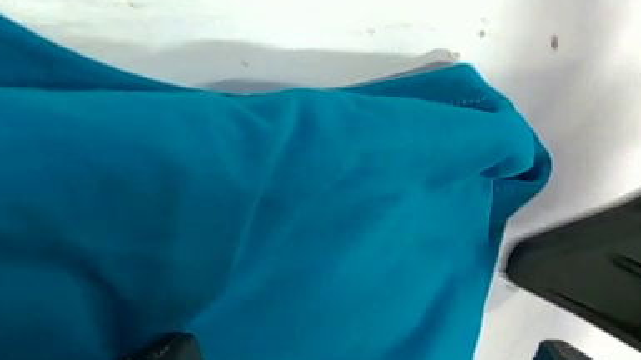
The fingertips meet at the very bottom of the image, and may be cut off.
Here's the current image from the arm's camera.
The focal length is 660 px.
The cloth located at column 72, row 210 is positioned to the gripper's left.
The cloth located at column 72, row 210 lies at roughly 0.107 m from the camera.
